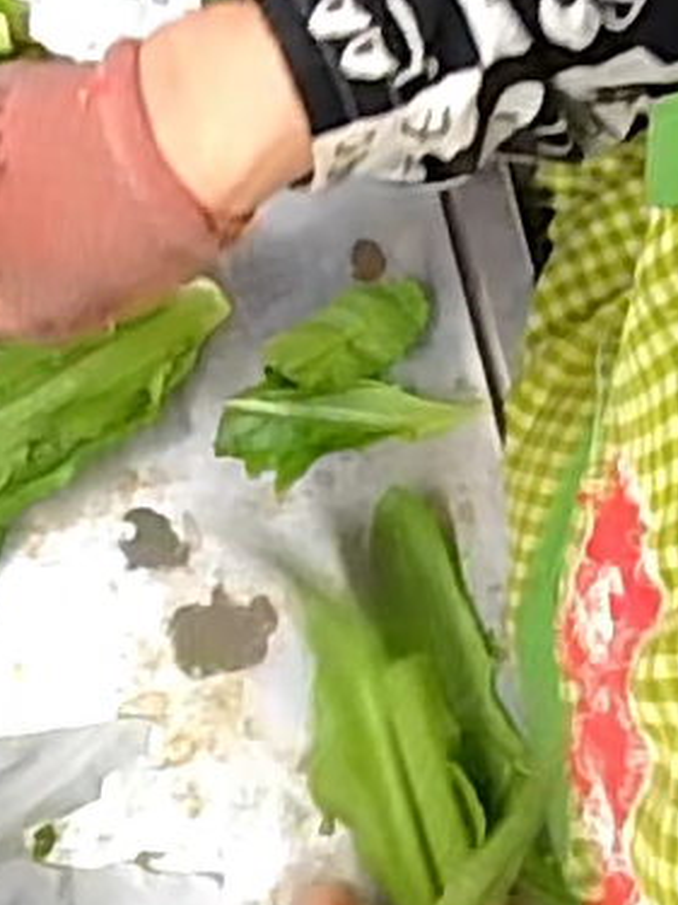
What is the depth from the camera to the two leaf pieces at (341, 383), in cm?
48.4
